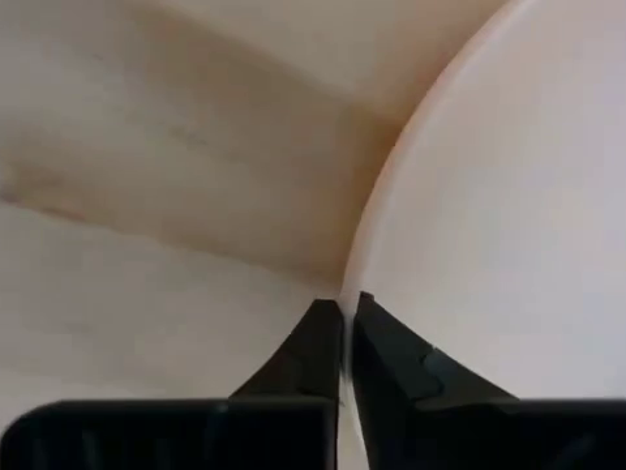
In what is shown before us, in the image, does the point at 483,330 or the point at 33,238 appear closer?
the point at 33,238

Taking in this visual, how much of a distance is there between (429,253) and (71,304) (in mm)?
93

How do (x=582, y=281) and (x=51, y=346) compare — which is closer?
(x=51, y=346)

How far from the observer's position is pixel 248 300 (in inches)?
4.47

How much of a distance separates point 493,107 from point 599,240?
60 mm

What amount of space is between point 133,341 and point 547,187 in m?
0.122

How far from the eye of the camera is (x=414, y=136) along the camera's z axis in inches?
4.06

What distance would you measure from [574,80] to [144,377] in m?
0.140

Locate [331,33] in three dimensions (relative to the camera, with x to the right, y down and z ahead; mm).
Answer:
(4, -44, 92)

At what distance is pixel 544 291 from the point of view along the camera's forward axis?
0.434 ft

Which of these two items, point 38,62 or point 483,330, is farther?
point 483,330

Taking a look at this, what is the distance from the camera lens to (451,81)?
3.93 inches

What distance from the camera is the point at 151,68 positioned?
0.286 feet

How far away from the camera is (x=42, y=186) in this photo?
0.300ft

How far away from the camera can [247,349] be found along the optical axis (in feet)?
0.393

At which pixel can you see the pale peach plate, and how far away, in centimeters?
(573, 196), 12.3 centimeters

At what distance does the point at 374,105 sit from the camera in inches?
3.94

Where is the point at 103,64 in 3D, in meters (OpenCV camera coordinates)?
(-0.042, -0.034, 0.085)
